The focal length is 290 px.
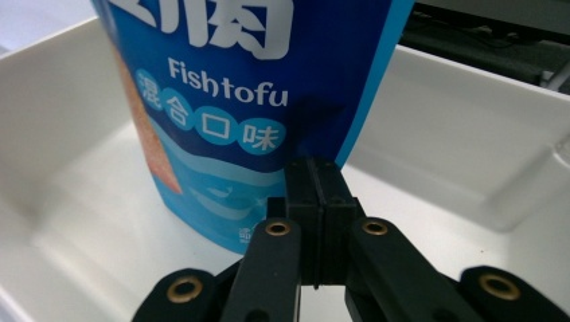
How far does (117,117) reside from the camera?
227 mm

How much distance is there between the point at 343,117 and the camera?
107 mm

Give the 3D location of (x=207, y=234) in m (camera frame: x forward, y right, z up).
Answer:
(0.173, -0.046, -0.044)

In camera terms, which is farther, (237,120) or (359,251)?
(237,120)

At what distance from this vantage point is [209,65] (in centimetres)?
8.9

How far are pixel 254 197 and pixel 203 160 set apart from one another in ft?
0.086

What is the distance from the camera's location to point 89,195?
197 mm

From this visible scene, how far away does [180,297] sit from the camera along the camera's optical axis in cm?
5.3

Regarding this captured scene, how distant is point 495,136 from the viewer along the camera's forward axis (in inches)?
6.86

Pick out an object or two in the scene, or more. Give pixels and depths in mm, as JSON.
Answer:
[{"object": "pouch", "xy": [235, 101], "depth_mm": 97}, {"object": "tray", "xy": [469, 134], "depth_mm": 182}]

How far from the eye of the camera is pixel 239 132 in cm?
10.6

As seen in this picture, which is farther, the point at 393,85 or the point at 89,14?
the point at 89,14

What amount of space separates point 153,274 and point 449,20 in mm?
1883

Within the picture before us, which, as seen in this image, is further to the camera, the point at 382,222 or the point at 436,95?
the point at 436,95

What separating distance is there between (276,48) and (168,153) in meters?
0.075

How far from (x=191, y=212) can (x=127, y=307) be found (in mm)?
60

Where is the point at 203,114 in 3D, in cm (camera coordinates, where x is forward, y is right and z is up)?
(10.3, -2.8, 1.6)

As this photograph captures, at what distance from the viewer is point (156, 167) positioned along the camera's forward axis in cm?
15.4
